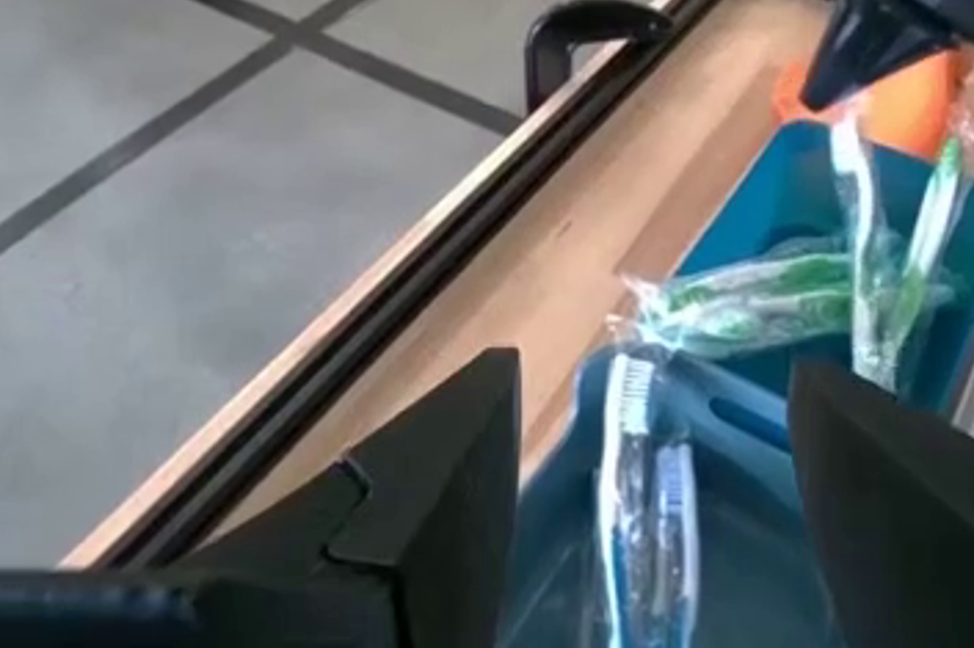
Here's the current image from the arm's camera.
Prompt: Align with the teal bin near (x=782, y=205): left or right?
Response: right

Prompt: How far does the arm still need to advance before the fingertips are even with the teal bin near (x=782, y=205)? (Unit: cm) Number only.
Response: 38.1

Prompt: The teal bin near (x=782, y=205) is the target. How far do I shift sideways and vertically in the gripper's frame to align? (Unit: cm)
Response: 10.3 to the right and 9.0 down

